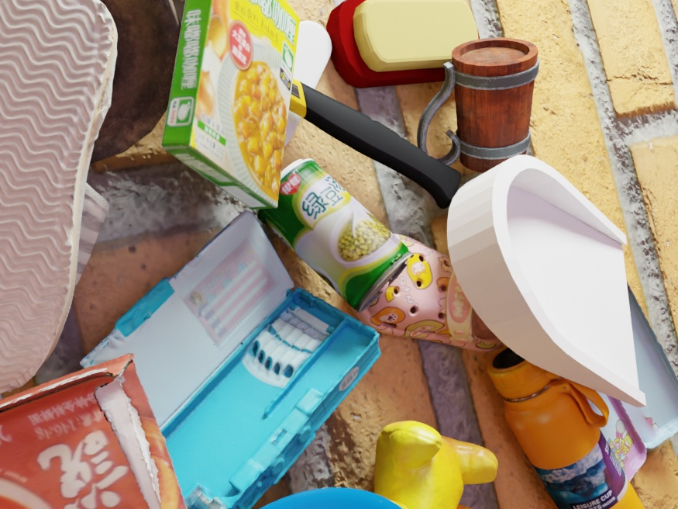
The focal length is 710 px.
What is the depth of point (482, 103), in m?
0.65
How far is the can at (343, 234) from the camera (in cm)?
58.3
